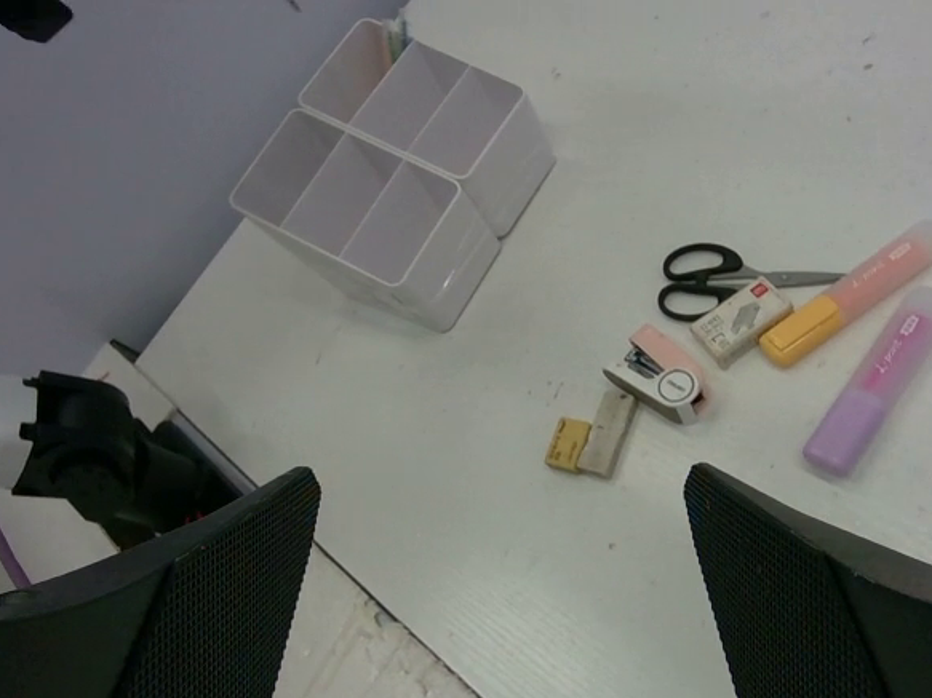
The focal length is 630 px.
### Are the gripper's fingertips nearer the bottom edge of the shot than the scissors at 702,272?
Yes.

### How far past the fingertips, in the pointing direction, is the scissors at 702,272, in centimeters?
24.4 cm.

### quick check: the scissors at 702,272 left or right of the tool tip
Right.

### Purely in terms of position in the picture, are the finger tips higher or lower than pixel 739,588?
Higher.

